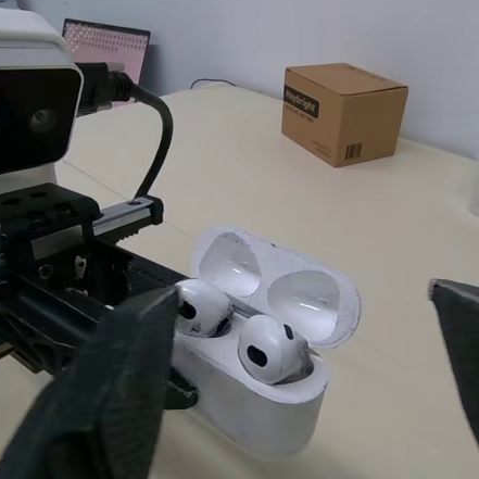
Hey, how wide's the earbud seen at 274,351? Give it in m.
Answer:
0.019 m
